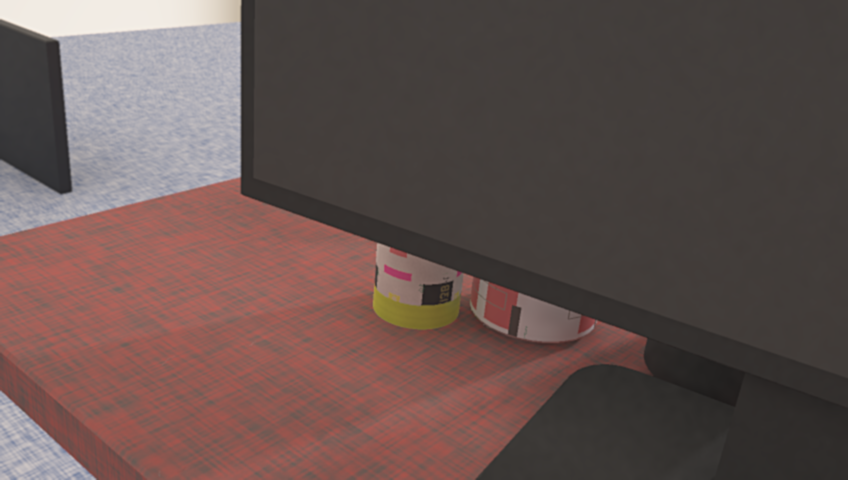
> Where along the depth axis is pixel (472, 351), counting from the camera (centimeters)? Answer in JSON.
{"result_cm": 44.1}
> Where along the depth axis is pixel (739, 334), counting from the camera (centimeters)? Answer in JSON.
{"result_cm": 29.4}
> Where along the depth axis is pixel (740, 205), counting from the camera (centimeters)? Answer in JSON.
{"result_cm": 28.0}
